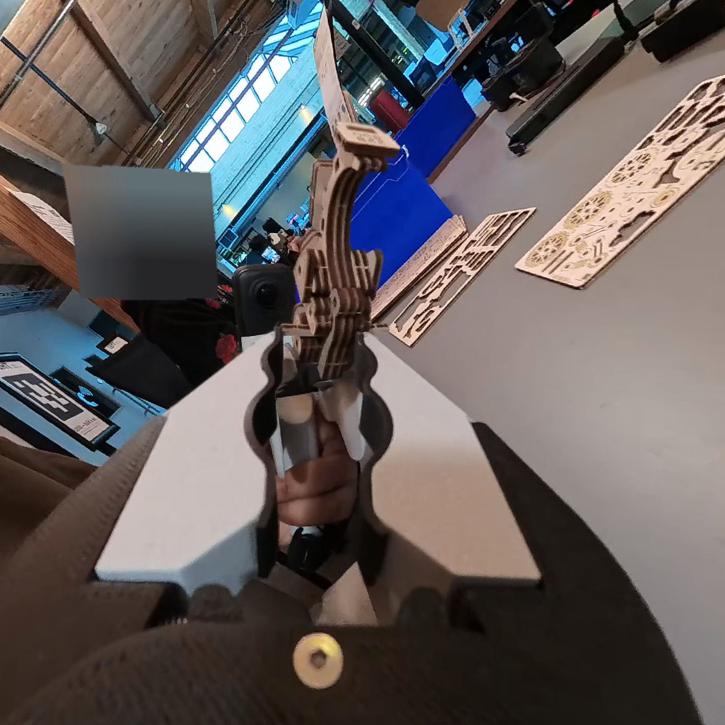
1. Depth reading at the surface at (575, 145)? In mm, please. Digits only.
431
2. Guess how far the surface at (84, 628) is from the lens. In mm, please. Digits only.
52
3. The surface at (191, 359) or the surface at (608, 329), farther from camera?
surface at (191, 359)
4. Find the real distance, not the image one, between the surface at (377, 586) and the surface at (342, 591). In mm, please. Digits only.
36
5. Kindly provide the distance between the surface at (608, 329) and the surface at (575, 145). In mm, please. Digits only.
288
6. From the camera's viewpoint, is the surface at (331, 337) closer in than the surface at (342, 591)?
yep
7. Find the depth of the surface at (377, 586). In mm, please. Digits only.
224
